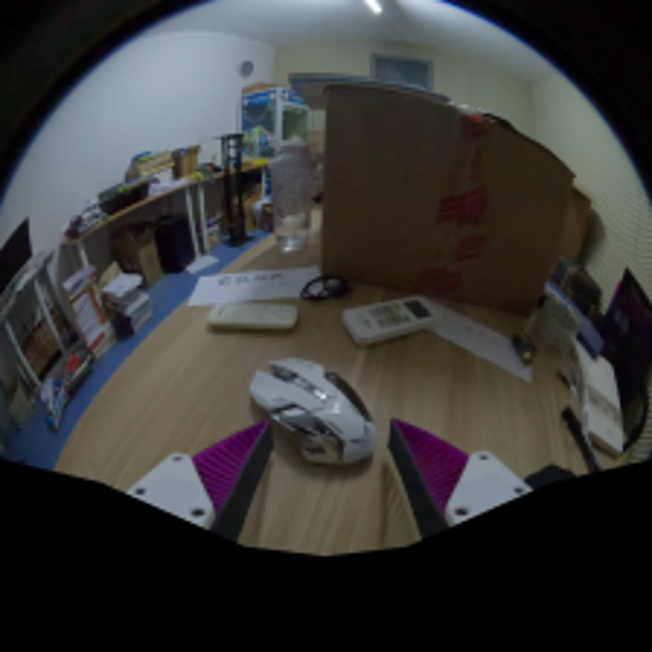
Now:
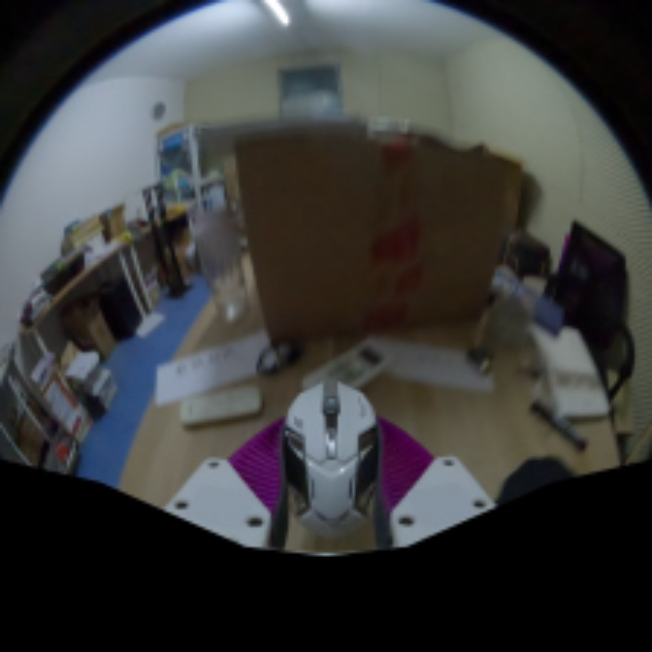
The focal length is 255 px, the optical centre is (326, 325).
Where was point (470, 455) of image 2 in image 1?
[496, 436]
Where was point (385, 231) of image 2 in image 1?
[456, 190]
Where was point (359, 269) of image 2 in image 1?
[425, 220]
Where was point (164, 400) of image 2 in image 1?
[196, 303]
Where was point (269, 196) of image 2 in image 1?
[352, 132]
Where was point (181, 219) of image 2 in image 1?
[256, 174]
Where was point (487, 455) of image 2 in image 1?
[513, 442]
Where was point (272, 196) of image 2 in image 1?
[355, 132]
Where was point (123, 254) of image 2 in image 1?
[190, 192]
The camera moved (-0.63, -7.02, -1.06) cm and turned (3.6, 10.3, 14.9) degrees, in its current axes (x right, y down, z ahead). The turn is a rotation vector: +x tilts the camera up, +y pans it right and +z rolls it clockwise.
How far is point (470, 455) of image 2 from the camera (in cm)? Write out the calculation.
Match in image 1: (496, 436)
Lens distortion: too large to triangulate
Depth ≈ 23.6 cm
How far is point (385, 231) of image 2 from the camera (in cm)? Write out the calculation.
Match in image 1: (456, 190)
Lens distortion: too large to triangulate
Depth ≈ 32.1 cm
